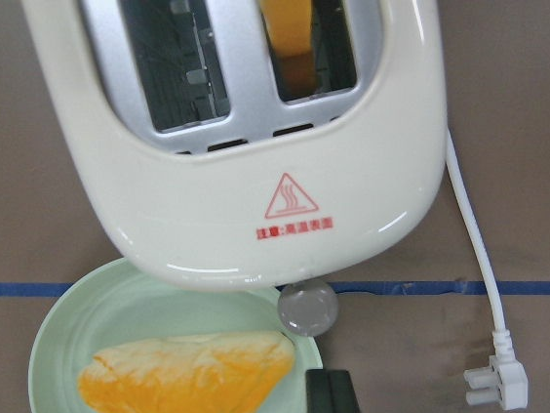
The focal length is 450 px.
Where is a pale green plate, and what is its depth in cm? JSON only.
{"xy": [117, 305], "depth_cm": 31.1}
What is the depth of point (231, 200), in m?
0.147
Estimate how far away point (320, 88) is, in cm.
16.3
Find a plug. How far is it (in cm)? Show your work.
Pixel: (500, 381)
Endpoints: (464, 373), (524, 368)
Apparent size = sqrt((524 - 464)^2 + (373 - 368)^2) = 60 px
True size ≈ 3.9 cm
Depth = focal length * true size / apparent size = 450 * 3.9 / 60 = 29.2 cm
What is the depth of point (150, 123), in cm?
14.7
